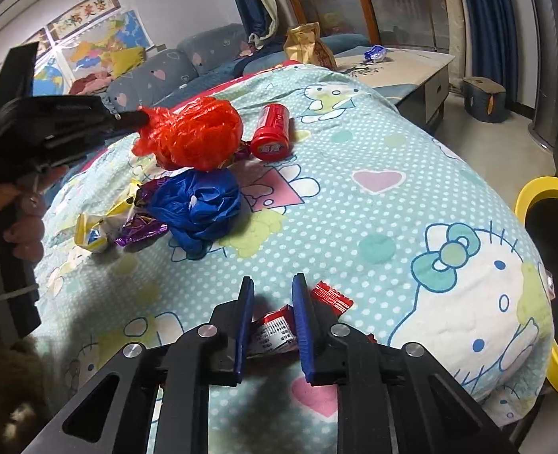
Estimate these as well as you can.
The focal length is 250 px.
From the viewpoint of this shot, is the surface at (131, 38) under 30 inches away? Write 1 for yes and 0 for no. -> 0
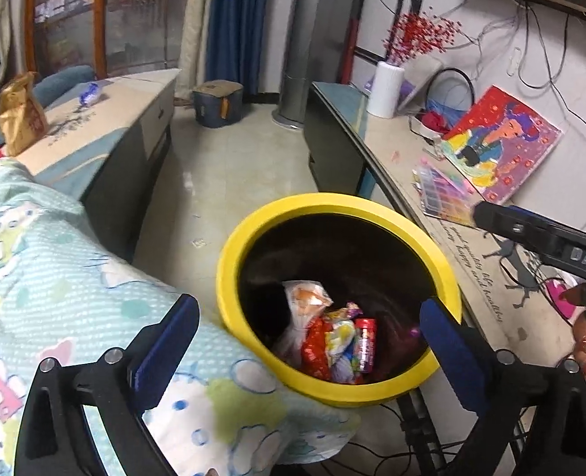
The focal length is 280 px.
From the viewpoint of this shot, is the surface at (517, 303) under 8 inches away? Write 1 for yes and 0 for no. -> 0
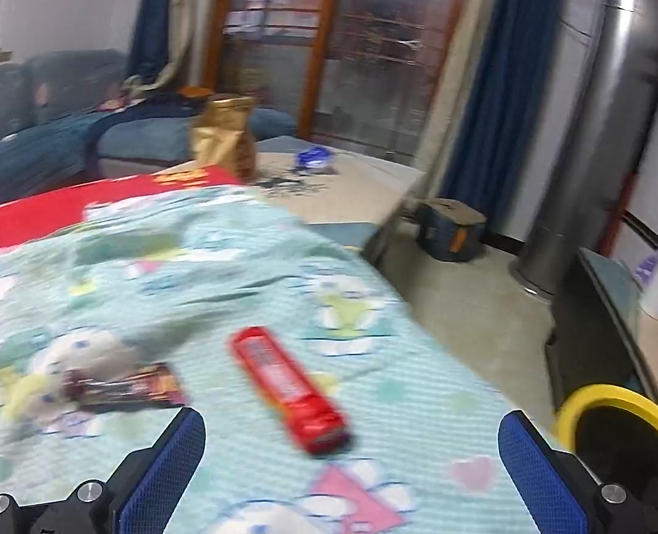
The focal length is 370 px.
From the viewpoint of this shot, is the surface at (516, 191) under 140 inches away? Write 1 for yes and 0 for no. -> 1
